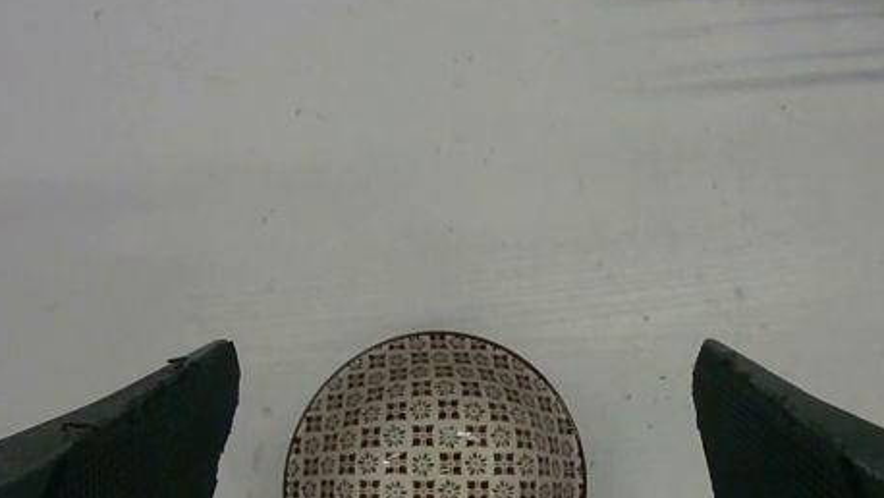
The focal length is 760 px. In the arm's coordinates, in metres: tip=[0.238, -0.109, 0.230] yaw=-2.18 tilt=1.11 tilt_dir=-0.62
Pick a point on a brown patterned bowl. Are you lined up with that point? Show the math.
Brown patterned bowl: pixel (437, 464)
Where the gripper would land if lowered straight down: (464, 445)
Offset right in the image ≈ -0.011 m
Offset up in the image ≈ -0.008 m
Image right, in the arm's axes = (cos(yaw), sin(yaw)) = (cos(-2.18), sin(-2.18)) = (-0.572, -0.820)
Image up, in the arm's axes = (-sin(yaw), cos(yaw)) = (0.820, -0.572)
Move = offset right * image right + offset up * image up = -0.011 * (-0.572, -0.820) + (-0.008) * (0.820, -0.572) = (0.000, 0.014) m
New position = tip + move = (0.238, -0.109) + (0.000, 0.014) = (0.238, -0.095) m
Length of the move = sqrt(0.000^2 + 0.014^2) = 0.014 m
Lined up (within 0.02 m)? 0.014 < 0.02, so yes
